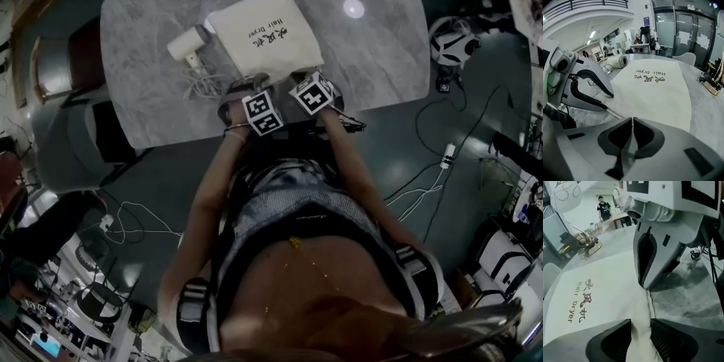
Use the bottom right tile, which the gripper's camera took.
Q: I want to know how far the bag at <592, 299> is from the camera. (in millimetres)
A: 147 millimetres
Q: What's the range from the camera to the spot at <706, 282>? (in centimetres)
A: 11.4 centimetres
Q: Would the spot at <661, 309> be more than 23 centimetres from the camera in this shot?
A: nope
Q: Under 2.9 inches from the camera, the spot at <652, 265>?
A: nope
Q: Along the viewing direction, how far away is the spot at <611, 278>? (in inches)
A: 6.9 inches
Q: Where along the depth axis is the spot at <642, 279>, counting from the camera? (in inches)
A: 5.5 inches
